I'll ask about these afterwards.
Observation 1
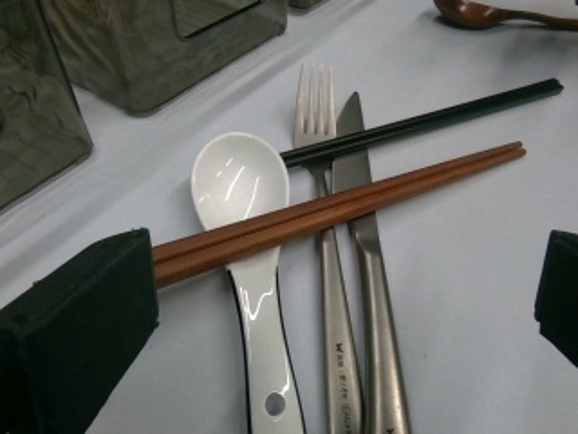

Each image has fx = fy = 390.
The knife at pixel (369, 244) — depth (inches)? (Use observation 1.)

Somewhere near 6.6 inches.

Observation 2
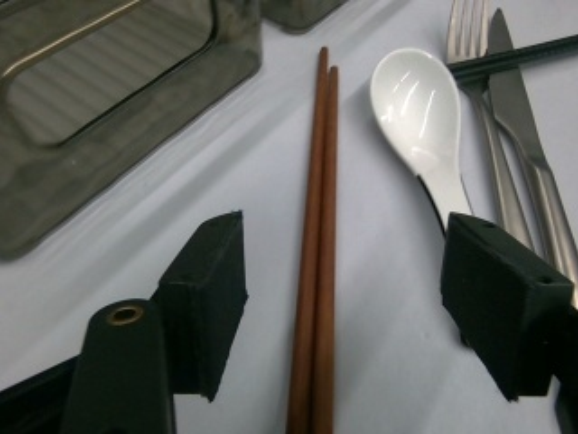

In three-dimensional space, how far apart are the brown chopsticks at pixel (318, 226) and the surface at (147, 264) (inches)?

Close to 2.6 inches.

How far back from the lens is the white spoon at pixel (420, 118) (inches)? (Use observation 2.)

The camera is 6.8 inches from the white spoon at pixel (420, 118).

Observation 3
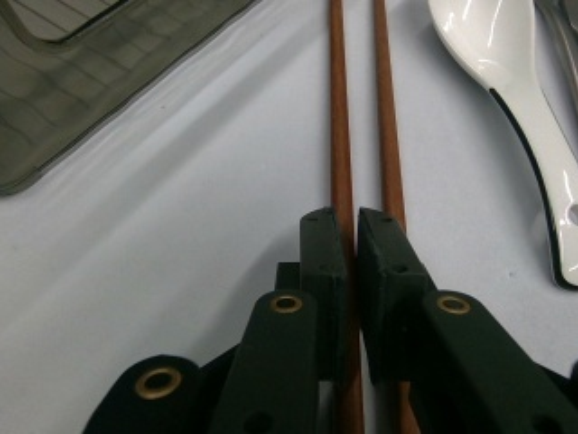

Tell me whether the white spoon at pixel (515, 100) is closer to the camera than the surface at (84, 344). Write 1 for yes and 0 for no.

0

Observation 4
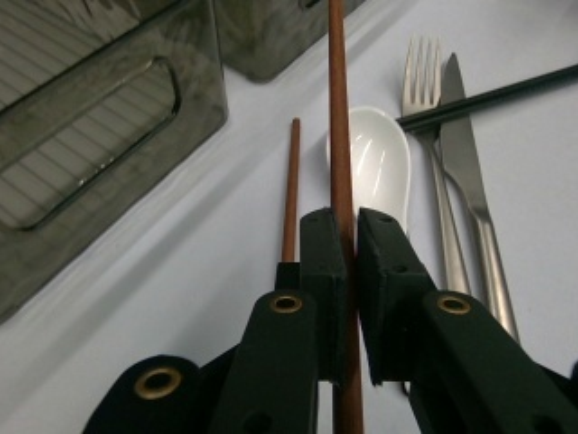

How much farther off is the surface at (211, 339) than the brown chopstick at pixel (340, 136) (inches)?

Something like 1.2 inches.

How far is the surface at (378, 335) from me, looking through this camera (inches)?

3.0 inches.

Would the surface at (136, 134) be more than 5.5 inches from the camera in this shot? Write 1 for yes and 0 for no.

1

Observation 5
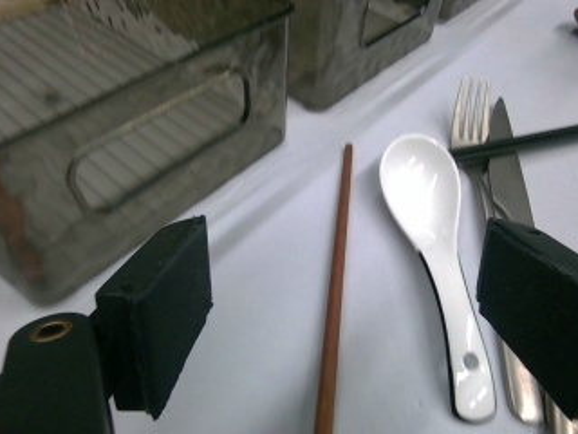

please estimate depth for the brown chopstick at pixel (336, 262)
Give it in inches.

Around 7.1 inches.

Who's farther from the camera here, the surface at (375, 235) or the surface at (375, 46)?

The surface at (375, 46) is farther.

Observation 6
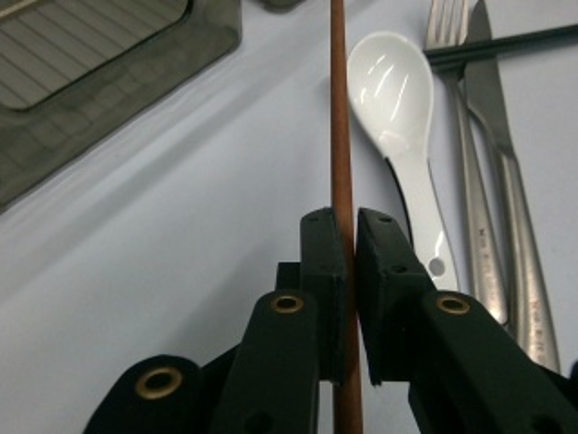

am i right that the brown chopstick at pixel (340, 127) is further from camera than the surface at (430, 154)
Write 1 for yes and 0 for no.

0

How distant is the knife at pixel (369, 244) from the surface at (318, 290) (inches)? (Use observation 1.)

Around 1.2 inches.

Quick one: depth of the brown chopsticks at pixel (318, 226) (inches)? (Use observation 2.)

It's about 6.1 inches away.

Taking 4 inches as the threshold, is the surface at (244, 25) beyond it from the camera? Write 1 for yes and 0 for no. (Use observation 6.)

1

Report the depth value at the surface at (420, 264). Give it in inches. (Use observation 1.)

6.7 inches or so.

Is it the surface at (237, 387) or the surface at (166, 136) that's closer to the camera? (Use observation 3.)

It's the surface at (237, 387).

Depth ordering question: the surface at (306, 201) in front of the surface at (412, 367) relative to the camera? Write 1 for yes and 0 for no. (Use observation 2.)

0

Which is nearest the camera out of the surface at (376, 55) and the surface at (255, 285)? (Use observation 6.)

The surface at (255, 285) is closest.

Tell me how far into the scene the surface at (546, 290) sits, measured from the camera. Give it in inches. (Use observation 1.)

About 3.1 inches from the camera.

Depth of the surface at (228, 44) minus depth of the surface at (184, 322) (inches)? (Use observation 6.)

2.5 inches more distance.

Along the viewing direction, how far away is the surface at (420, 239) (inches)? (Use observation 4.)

Close to 7.3 inches.

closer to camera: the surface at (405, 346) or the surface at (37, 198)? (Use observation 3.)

I'd say the surface at (405, 346).

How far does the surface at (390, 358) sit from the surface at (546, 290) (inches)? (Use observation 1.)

Around 2.8 inches, point to point.

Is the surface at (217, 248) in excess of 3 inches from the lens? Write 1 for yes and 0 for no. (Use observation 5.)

1

